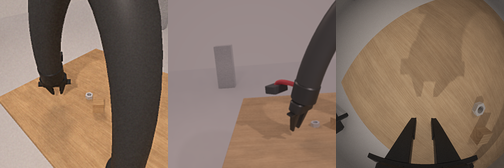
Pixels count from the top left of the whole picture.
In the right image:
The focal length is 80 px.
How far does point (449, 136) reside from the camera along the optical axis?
140 millimetres

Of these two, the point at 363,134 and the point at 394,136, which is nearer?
the point at 394,136

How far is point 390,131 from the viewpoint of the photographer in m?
0.147

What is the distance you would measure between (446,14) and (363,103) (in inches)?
11.14

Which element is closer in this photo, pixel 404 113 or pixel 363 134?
pixel 404 113

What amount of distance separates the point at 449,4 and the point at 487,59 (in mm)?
170

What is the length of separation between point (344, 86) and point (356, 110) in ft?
0.255

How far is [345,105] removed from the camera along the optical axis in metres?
0.833

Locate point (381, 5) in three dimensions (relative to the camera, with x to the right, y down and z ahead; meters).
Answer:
(-0.645, -1.279, 0.709)

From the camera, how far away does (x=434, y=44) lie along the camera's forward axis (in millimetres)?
132

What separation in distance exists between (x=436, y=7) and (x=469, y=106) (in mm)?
240

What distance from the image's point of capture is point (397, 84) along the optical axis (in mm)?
140

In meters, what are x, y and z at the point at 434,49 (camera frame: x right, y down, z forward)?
(0.026, -0.063, 0.132)

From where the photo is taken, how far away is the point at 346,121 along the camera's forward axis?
860mm

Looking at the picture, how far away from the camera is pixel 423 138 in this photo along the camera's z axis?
144 millimetres

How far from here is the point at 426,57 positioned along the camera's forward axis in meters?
0.134
